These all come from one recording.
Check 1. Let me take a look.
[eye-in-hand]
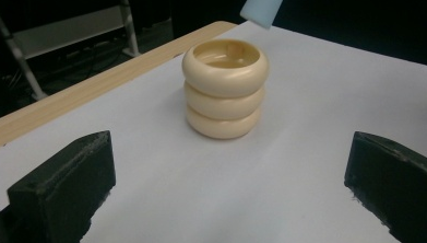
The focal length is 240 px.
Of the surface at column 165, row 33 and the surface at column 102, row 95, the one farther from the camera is the surface at column 165, row 33.
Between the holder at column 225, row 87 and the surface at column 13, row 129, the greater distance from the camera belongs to the surface at column 13, row 129.
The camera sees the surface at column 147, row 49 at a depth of 201 cm.
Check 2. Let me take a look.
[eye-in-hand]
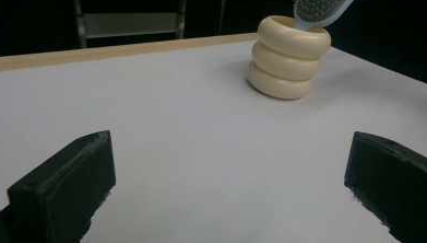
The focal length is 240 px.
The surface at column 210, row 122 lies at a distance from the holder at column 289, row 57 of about 14 cm.
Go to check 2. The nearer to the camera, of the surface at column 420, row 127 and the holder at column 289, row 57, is the holder at column 289, row 57.
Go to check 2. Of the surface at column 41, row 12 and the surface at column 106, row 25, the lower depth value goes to the surface at column 41, row 12.
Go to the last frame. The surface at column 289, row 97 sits 36 cm from the camera.
